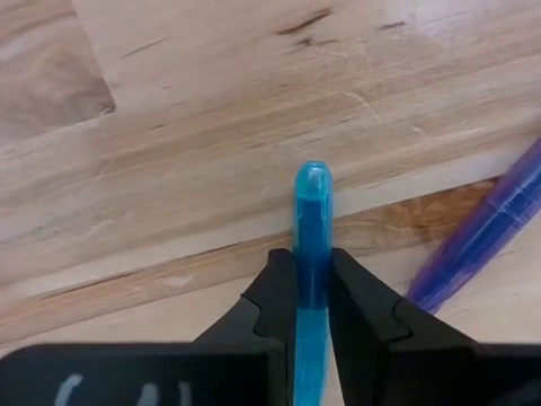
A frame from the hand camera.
[request] What's the 3D distance the light blue marker at pixel <312, 226> to the purple marker at pixel <533, 185>? In millimetres, please. A rough figure will do. Reply in plain English.
[reply] A string stretched from the light blue marker at pixel <312, 226> to the purple marker at pixel <533, 185> would measure 48 mm.
[request] Depth to the purple marker at pixel <533, 185>, please. In millimetres, please. A rough figure will do. Reply in plain English.
[reply] The z-distance from the camera to the purple marker at pixel <533, 185> is 76 mm.
[request] The point at <408, 200> and the point at <502, 311>: distance? In millimetres, please. A rough figure will do. Reply in plain English.
[reply] The straight-line distance between the point at <408, 200> and the point at <502, 311> is 42 mm.
[request] Estimate the distance from the camera to the point at <408, 200>. In millimetres, please. A rough figure will do. Reply in plain English.
[reply] Seen from the camera, the point at <408, 200> lies at a depth of 81 mm.
[request] What's the z-distance of the point at <434, 87> from the camera? In millimetres, please. A rough figure will do. Reply in plain English.
[reply] In camera coordinates, the point at <434, 87> has a depth of 71 mm.
[request] What's the distance from my viewpoint to the point at <384, 176>? In millimetres, please. A rough figure will do. Reply in plain English.
[reply] As far as I can tell, the point at <384, 176> is 79 mm from the camera.
